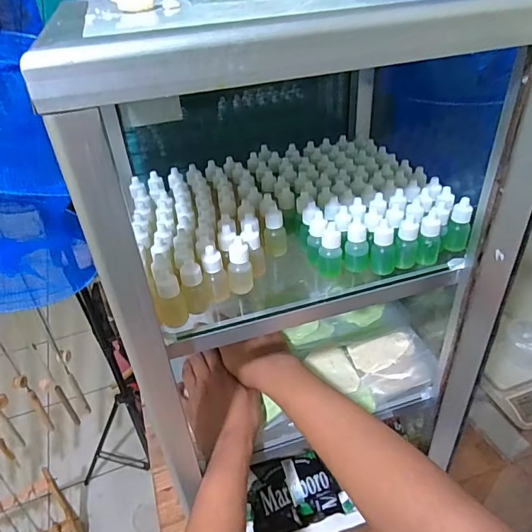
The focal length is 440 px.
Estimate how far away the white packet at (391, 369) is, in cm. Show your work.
Opposite edges: (359, 389), (435, 364)
Physical size ~ 10.7 cm
Size in the image = sqrt((435 - 359)**2 + (389 - 364)**2) = 80 px
Distance = focal length * physical size / size in the image = 440 * 10.7 / 80 = 58.9 cm
